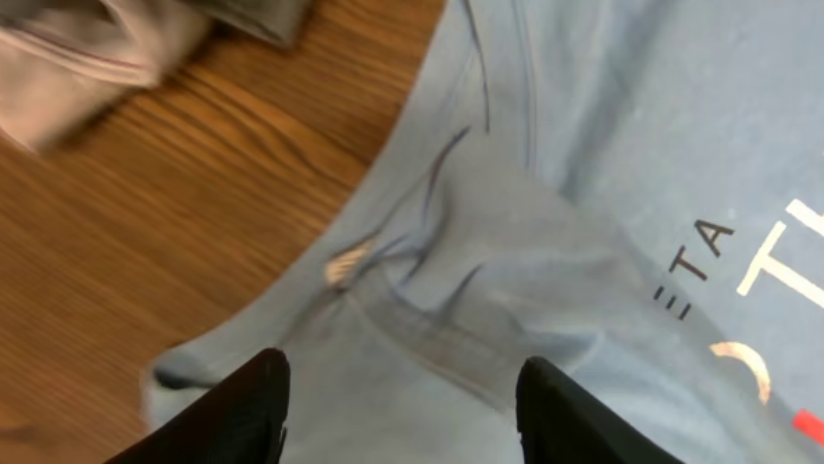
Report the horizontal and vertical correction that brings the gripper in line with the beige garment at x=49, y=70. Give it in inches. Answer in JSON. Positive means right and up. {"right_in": -5.0, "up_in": 1.9}
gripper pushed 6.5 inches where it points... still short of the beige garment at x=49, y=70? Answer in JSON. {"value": false}
